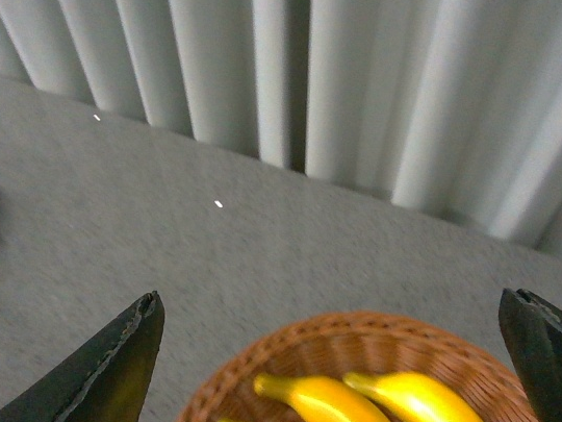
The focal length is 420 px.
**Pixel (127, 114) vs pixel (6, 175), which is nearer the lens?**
Pixel (6, 175)

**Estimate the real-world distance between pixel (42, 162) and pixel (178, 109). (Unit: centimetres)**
19.3cm

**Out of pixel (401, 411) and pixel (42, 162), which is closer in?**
Pixel (401, 411)

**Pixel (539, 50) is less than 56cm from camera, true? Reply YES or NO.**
YES

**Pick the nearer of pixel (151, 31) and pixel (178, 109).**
Pixel (151, 31)

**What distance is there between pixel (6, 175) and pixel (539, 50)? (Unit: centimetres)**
60.9cm

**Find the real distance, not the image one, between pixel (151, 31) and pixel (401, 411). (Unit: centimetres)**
49.4cm

